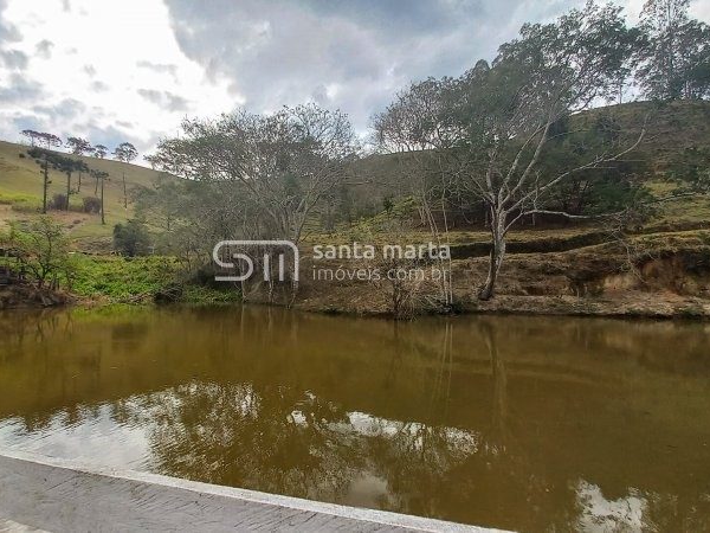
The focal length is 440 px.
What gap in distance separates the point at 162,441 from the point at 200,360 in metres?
5.36

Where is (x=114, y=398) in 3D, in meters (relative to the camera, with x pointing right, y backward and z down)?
(-4.40, -7.93, 2.41)

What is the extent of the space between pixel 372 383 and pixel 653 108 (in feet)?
63.4

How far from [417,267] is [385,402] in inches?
512

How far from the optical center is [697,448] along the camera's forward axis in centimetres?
612

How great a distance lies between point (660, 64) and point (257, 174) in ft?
67.5

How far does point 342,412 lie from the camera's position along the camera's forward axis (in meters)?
7.30

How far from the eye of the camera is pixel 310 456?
5.57 m

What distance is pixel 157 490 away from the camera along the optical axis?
127cm

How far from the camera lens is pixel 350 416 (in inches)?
281

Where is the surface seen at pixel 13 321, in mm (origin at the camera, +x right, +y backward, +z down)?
(-14024, -17666, 2258)

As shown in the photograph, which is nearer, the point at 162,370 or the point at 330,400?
the point at 330,400

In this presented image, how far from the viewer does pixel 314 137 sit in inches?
1013

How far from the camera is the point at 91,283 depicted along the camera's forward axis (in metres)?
28.5

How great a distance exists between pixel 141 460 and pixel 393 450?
3.14 meters

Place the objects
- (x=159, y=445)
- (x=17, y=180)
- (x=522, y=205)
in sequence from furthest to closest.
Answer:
(x=17, y=180), (x=522, y=205), (x=159, y=445)

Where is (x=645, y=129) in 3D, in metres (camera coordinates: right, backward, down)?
(12.88, -20.33, -6.08)

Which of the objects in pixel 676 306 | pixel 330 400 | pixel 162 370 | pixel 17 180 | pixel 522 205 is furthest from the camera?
pixel 17 180

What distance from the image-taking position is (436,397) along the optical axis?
8256 millimetres

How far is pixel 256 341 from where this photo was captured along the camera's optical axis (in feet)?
46.6

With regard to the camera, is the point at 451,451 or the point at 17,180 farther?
the point at 17,180

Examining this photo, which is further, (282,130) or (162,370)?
(282,130)

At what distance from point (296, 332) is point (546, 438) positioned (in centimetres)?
1094
